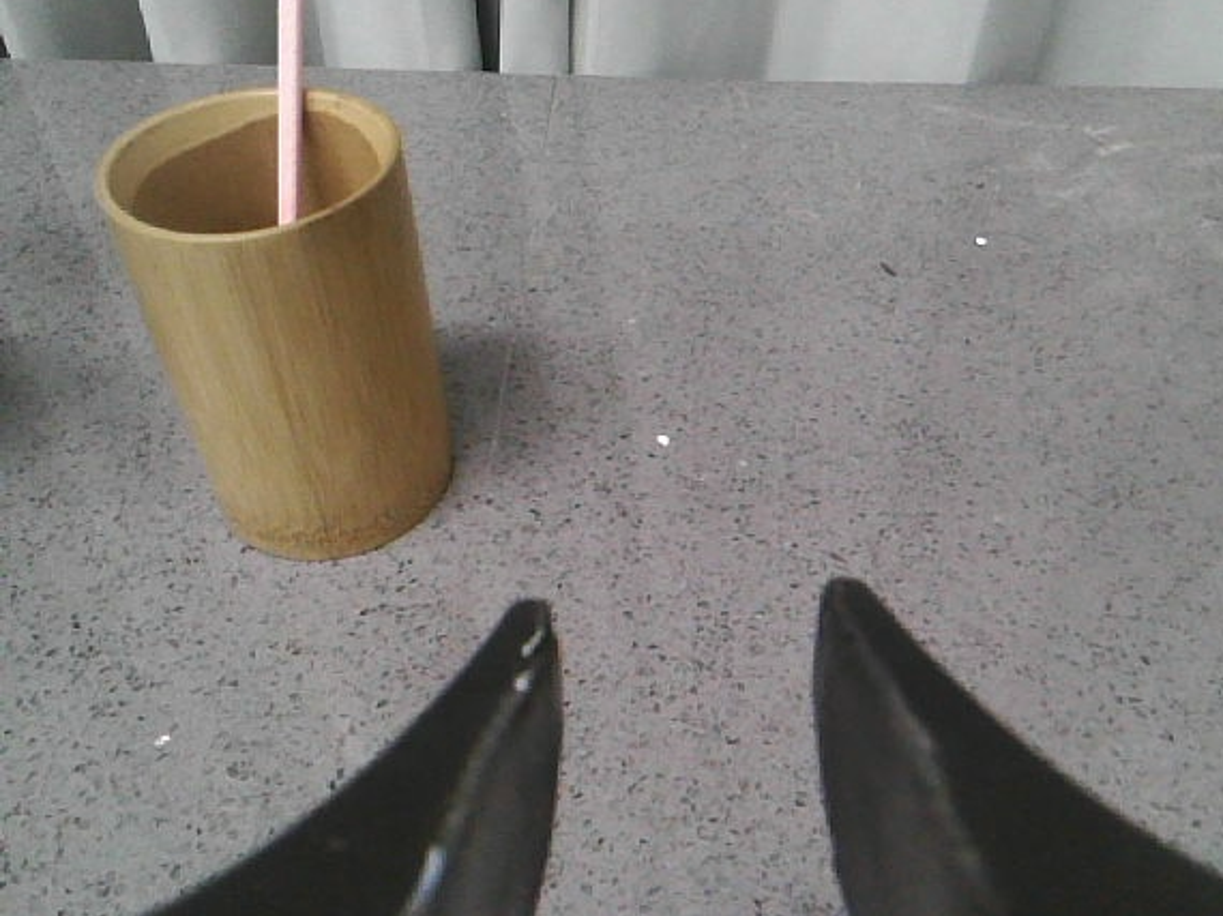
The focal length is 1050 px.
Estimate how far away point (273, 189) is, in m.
0.335
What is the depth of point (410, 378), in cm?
32.6
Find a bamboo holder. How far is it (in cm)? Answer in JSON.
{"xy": [292, 331], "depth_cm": 28.3}
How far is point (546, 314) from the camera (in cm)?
45.3
